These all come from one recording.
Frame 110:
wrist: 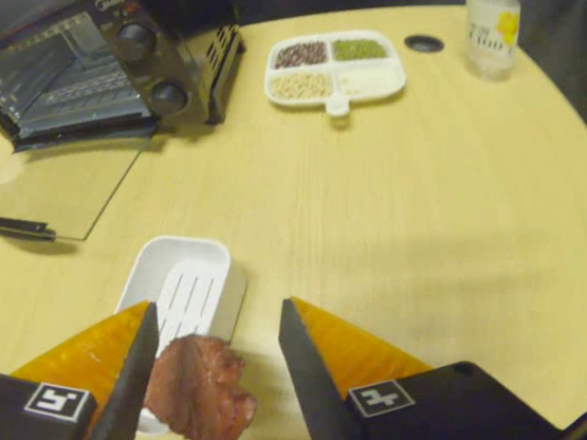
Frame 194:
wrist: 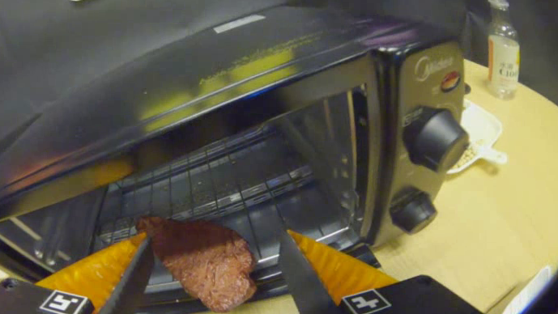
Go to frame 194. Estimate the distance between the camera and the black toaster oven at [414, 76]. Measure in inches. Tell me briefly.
The black toaster oven at [414, 76] sits about 4 inches away.
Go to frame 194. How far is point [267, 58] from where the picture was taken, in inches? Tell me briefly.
Roughly 4 inches from the viewpoint.
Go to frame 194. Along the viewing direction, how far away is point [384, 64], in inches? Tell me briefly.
Close to 4 inches.
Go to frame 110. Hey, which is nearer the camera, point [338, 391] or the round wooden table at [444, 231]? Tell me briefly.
Closer: point [338, 391]
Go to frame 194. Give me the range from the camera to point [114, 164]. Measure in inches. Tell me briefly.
Maybe 3 inches.
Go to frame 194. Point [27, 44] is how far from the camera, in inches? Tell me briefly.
About 10 inches from the camera.
